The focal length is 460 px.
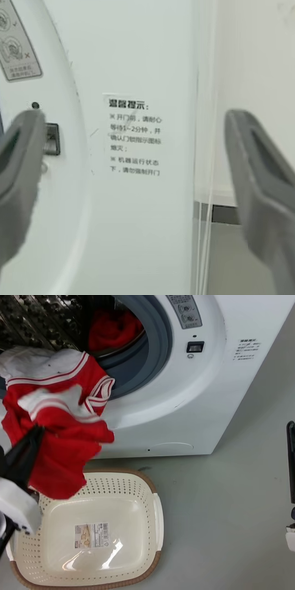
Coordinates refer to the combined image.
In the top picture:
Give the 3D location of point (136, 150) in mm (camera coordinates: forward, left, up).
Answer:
(267, 6, -1)

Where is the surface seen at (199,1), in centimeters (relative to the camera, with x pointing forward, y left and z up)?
(22.0, -2.6, 7.3)

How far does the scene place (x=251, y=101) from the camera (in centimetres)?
88.6

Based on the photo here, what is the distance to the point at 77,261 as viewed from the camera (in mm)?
317

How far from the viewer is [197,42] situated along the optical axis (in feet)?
0.752

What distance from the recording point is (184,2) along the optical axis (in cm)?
22.3

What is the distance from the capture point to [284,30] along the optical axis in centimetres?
81.3

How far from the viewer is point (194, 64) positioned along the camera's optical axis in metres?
0.234

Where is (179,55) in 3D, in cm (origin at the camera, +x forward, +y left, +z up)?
(23.6, -1.7, 4.9)

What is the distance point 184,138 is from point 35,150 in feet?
0.539

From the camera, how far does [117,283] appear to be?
1.041 feet

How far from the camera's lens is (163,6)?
225mm

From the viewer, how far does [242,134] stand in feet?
0.331

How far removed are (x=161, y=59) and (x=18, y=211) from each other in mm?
165

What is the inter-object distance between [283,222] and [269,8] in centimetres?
78.7

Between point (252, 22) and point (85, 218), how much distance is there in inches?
24.84
